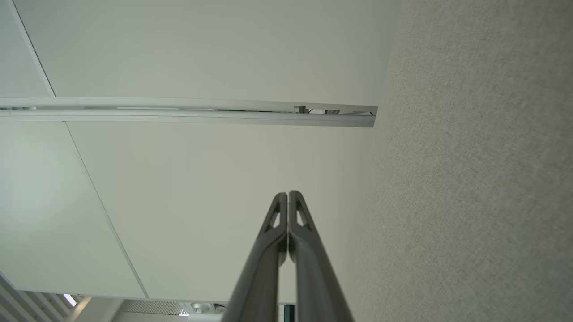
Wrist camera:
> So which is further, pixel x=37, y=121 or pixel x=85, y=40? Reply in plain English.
That's pixel x=37, y=121.
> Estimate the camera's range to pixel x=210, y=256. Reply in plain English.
Roughly 733 millimetres from the viewpoint.
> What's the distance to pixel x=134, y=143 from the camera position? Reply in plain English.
Maybe 548 millimetres.
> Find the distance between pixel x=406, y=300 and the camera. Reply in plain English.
Estimated at 241 millimetres.
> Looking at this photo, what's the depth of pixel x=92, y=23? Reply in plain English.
427 millimetres.
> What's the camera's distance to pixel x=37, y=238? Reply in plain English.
Roughly 722 millimetres from the viewpoint.
